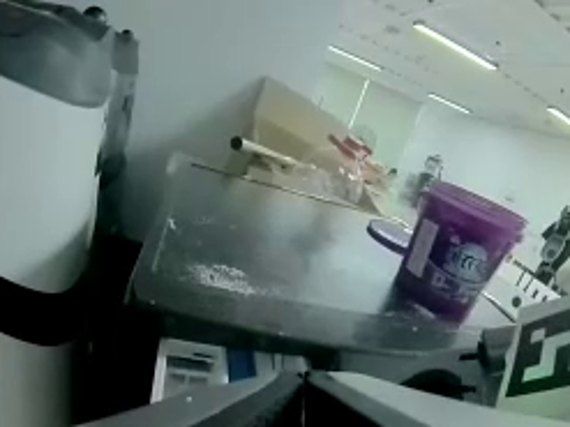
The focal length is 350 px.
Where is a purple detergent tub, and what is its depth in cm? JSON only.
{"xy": [458, 250], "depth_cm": 45.6}
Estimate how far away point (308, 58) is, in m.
1.642
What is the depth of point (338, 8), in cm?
158.3
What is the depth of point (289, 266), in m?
0.454
